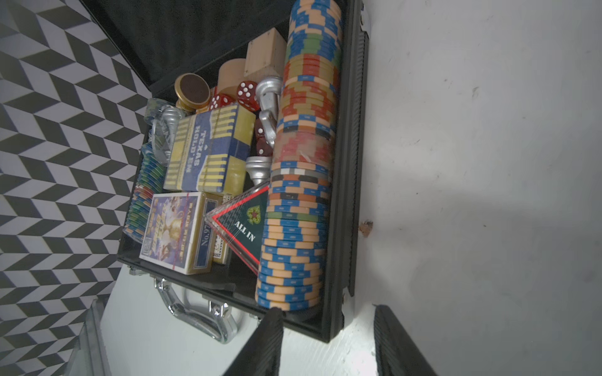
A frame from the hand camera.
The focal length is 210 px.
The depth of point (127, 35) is 23cm.
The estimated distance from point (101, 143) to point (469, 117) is 50cm.
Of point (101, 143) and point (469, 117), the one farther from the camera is point (101, 143).
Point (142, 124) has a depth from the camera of 39cm.
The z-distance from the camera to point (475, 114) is 11cm.
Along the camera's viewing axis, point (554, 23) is 10cm out.
